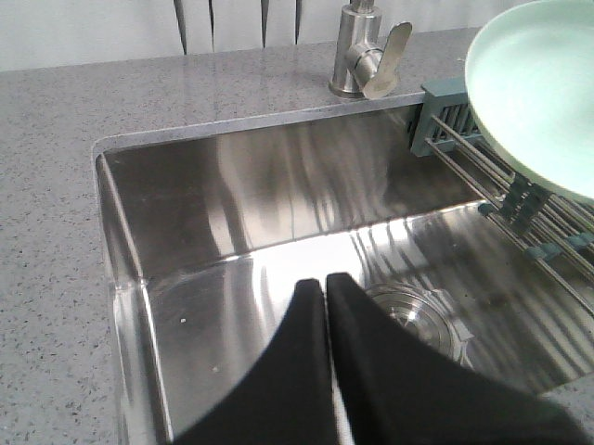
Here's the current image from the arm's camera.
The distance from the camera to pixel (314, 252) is 24.6 inches.
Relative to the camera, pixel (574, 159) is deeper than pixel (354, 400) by 10.5 inches.
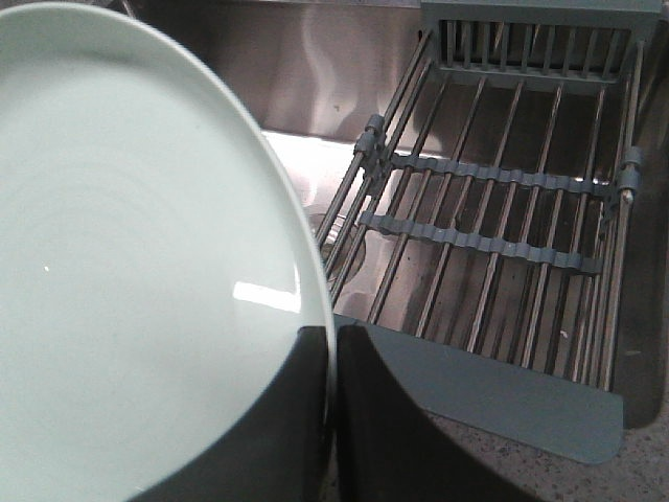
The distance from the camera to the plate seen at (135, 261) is 5.9 inches.
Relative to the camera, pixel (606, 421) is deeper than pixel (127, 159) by 3.4 inches.
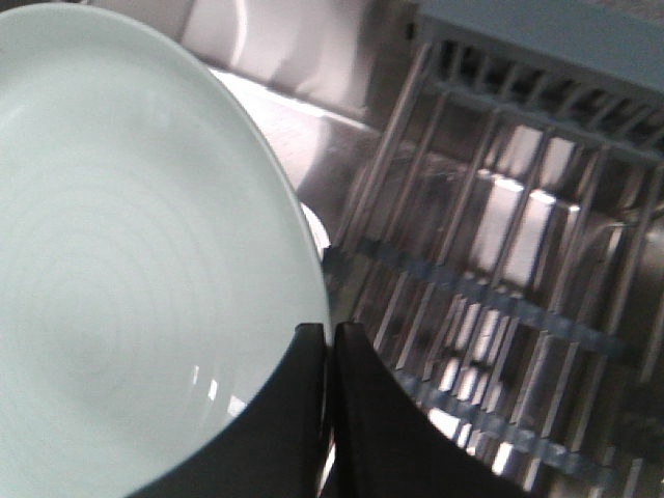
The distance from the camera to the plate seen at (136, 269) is 6.2 inches.
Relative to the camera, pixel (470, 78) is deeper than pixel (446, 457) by 8.9 inches.
